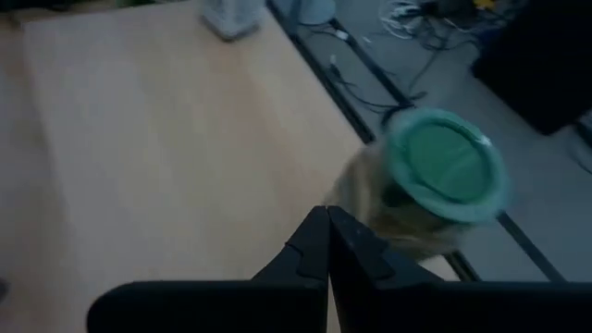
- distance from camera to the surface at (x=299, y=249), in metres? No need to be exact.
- 0.07 metres
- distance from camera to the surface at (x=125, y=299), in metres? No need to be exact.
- 0.04 metres
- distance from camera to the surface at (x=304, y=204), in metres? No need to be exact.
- 0.20 metres
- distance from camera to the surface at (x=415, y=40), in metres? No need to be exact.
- 1.92 metres
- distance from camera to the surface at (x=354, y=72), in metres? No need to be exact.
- 1.65 metres
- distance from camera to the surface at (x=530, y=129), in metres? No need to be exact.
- 1.73 metres
